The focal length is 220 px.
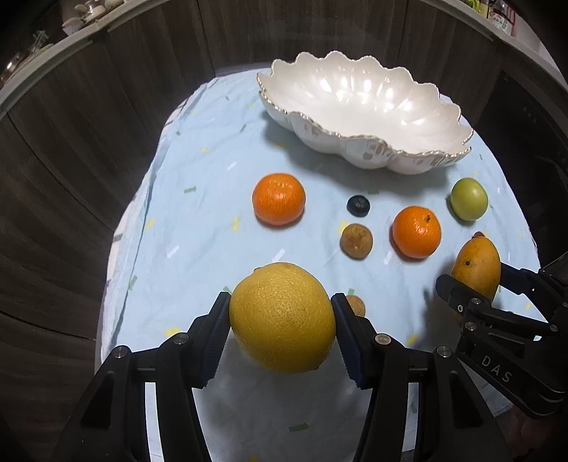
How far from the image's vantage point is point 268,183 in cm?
17.4

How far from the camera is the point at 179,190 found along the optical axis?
0.215 meters

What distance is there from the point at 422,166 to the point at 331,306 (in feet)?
0.519

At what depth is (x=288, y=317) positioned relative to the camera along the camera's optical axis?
8.7 centimetres

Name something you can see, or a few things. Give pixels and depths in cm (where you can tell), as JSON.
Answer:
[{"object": "mango", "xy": [478, 267]}, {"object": "large yellow citrus fruit", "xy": [282, 318], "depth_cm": 8.7}, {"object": "light blue cloth", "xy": [199, 220], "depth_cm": 19.7}]

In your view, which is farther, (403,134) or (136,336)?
(403,134)

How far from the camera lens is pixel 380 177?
216 mm

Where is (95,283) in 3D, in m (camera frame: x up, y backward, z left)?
(-0.137, -0.522, 0.619)

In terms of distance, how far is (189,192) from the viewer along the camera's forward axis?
21.3cm

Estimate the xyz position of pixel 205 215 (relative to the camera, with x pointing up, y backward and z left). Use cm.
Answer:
(2.5, -19.9, 7.3)

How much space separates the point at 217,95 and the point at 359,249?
348 mm

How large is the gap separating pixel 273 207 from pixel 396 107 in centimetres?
28.8

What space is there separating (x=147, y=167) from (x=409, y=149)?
0.967 metres

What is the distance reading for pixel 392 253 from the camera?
0.576 ft

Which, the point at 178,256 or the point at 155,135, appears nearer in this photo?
the point at 178,256

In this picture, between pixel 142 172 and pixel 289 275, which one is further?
pixel 142 172

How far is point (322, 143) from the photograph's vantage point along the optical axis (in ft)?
0.595

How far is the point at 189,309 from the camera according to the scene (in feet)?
0.525
